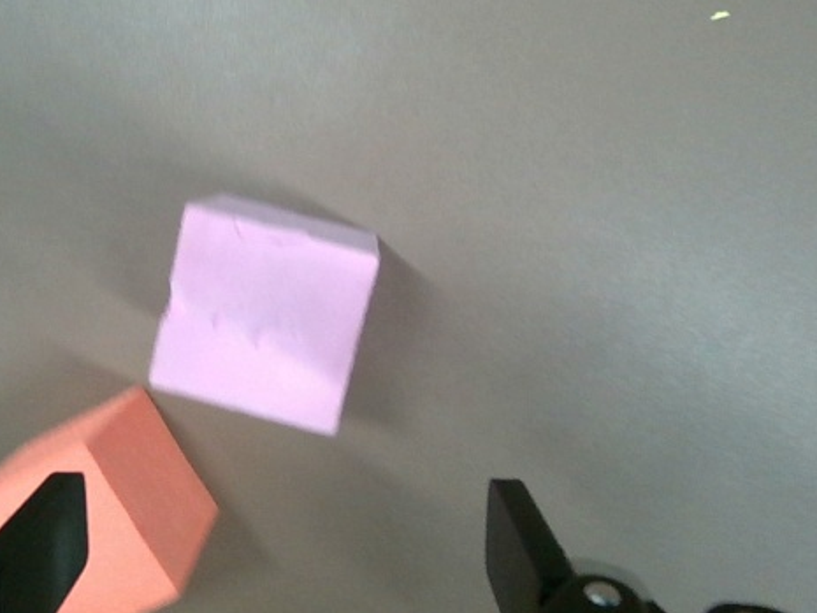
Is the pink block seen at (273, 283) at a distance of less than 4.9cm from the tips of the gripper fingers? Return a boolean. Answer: false
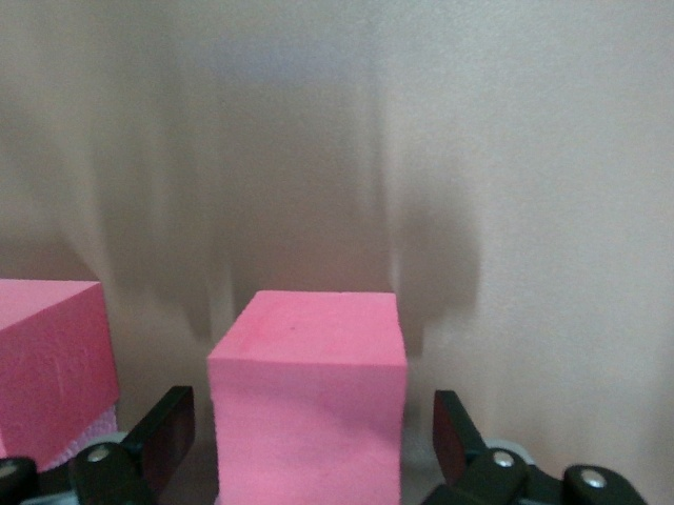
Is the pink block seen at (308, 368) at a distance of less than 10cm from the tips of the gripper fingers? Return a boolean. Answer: true
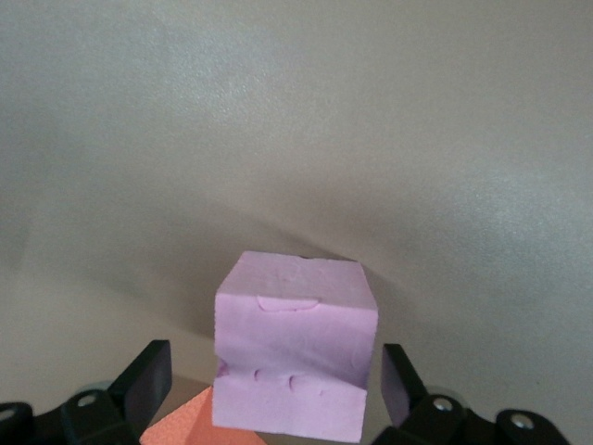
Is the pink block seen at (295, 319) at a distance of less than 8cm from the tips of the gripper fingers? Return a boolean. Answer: true
